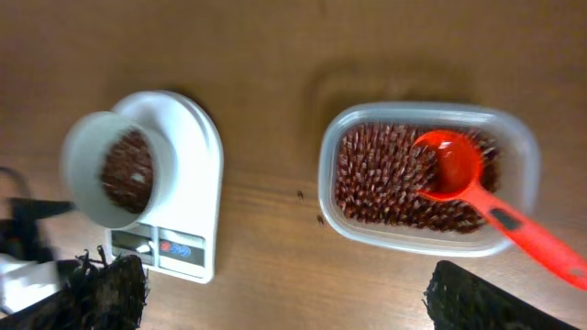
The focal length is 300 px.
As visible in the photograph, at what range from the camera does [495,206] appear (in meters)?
0.225

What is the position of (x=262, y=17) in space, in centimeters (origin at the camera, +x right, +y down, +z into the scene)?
(-3.3, -17.3, 34.9)

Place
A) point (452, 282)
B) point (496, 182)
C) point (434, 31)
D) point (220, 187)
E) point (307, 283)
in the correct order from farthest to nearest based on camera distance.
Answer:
point (220, 187) → point (307, 283) → point (434, 31) → point (496, 182) → point (452, 282)

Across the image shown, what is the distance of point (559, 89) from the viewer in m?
0.275

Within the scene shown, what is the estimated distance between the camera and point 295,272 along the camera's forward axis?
347 millimetres

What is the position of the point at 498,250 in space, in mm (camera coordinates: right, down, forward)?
(160, 67, 228)

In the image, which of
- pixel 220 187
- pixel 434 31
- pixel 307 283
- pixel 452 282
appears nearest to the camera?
pixel 452 282

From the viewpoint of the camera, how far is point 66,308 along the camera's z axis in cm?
6.3

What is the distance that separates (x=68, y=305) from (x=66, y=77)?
48.5 cm

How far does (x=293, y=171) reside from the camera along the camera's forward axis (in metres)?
0.344

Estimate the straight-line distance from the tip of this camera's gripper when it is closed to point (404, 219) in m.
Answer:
0.206

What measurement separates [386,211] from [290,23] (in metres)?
0.233

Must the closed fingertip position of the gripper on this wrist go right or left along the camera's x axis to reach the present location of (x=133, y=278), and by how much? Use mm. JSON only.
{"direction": "left", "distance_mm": 47}

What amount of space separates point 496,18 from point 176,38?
360 millimetres

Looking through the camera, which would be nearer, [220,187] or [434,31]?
[434,31]

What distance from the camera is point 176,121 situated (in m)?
0.336

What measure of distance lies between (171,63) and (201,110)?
9.0 cm

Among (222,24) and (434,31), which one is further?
(222,24)

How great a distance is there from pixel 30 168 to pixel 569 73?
686 mm

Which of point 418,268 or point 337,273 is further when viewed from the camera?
point 337,273

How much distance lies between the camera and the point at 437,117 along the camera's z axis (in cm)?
23.9

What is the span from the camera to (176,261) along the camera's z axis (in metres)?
0.369

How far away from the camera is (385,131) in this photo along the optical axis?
27.1 centimetres

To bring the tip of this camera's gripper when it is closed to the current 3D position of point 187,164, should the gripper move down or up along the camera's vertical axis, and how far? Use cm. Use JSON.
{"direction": "up", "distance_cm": 3.5}

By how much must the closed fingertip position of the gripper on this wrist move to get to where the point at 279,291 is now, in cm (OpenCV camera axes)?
(-1.4, 11.6, 25.9)

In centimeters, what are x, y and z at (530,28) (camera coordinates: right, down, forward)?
(22.8, -12.9, 28.0)

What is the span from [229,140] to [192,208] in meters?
0.092
